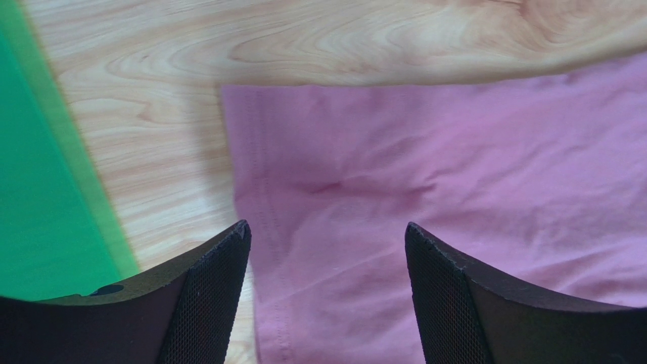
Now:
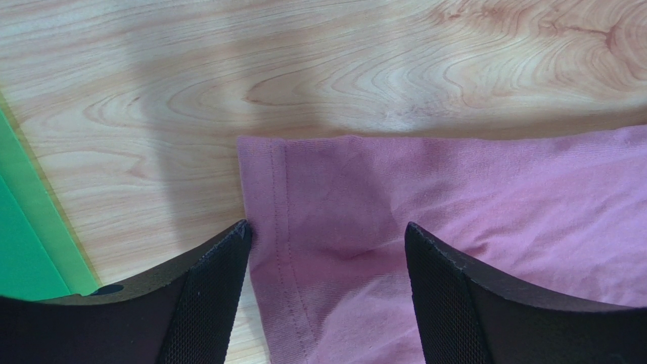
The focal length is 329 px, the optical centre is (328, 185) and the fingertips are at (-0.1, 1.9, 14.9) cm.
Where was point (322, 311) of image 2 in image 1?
[291, 228]
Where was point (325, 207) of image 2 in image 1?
[295, 146]
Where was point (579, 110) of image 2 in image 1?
[504, 67]
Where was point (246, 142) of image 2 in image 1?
[229, 92]
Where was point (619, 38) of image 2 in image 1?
[531, 8]
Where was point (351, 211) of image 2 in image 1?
[316, 150]
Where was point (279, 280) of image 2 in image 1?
[257, 207]
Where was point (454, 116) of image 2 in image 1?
[398, 72]
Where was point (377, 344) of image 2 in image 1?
[342, 265]
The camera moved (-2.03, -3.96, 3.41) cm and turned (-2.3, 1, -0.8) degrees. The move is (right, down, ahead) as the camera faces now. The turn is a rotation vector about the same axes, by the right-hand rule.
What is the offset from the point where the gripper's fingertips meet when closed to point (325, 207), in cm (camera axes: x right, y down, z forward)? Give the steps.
Same point in image 1: (295, 146)
Lens distortion: small
With the camera's turn undone = (295, 146) rotated by (2.3, -1, 0.8) degrees = (290, 132)
Disparity in y = 132 − 207 = -75 px
Pixels from centre = 132 − 185 = -53 px
Depth = (focal length × move down − pixels from centre × move ahead) / disparity = (329 × (-3.96) − (-53) × 3.41) / (-75) = (-1302.84 − (-180.73)) / (-75) = -1122.11 / (-75) = 15.0 cm
Right of the camera = (x − centre x) × depth / focal length = (325 − 328) × 15.0 / 329 = -0.1 cm
Down from the camera = (y − centre y) × depth / focal length = (207 − 185) × 15.0 / 329 = 1.0 cm
From the fingertips = (right, down, depth) − fingertips = (-0.1, 1.0, 15.0) − (-0.1, 1.9, 14.9) = (0.0, -0.9, 0.1) cm
Between the fingers? maybe
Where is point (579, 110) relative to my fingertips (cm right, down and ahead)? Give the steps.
Same point in image 1: (504, 67)
Lens distortion: small
With the camera's turn undone = (504, 67) rotated by (2.3, -1, 0.8) degrees = (501, 56)
Disparity in x = 501 − 579 = -78 px
Pixels from centre = 501 − 328 = 173 px
Depth = (focal length × move right − pixels from centre × move ahead) / disparity = (329 × (-2.03) − 173 × 3.41) / (-78) = (-667.87 − 589.93) / (-78) = -1257.8 / (-78) = 16.1 cm
Right of the camera = (x − centre x) × depth / focal length = (579 − 328) × 16.1 / 329 = 12.3 cm
Down from the camera = (y − centre y) × depth / focal length = (110 − 185) × 16.1 / 329 = -3.7 cm
From the fingertips = (right, down, depth) − fingertips = (12.3, -3.7, 16.1) − (-0.1, 1.9, 14.9) = (12.4, -5.6, 1.2) cm
Between the fingers? no
